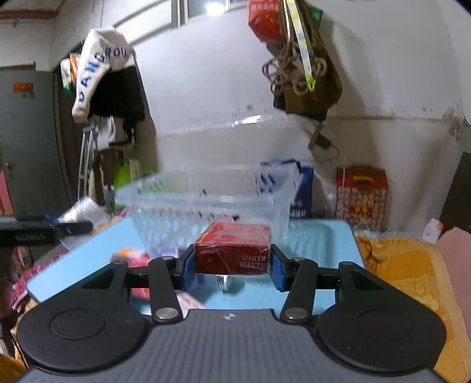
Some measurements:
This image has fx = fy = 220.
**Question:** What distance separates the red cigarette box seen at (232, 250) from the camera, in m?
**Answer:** 0.119 meters

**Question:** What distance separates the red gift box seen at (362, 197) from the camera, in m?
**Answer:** 0.898 meters

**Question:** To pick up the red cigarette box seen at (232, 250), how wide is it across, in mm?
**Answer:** 42 millimeters

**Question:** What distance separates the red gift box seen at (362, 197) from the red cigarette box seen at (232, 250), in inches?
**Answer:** 38.8 inches

